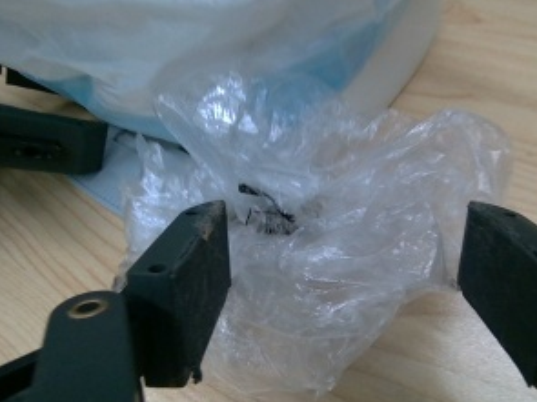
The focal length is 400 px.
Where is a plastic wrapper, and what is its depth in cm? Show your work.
Location: (346, 186)
Edges: (275, 390), (333, 97)
Size in pixels = √((333 − 275)² + (390 − 97)²) = 299 px
Actual size ≈ 9.2 cm
Distance = focal length × actual size / size in pixels = 400 × 9.2 / 299 = 12.3 cm
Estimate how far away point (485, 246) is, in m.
0.09
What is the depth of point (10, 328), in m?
0.16
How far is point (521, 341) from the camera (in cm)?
7.7
